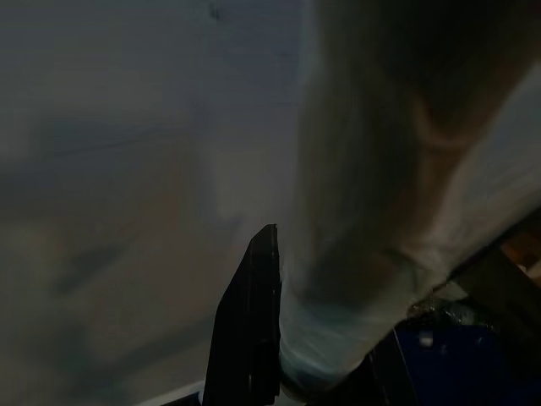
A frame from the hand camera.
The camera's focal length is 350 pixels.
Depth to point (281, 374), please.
approximately 2.7 in
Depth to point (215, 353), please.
approximately 2.6 in
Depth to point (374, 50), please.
approximately 1.8 in
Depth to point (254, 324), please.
approximately 2.7 in
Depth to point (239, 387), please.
approximately 2.4 in
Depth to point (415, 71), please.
approximately 1.7 in
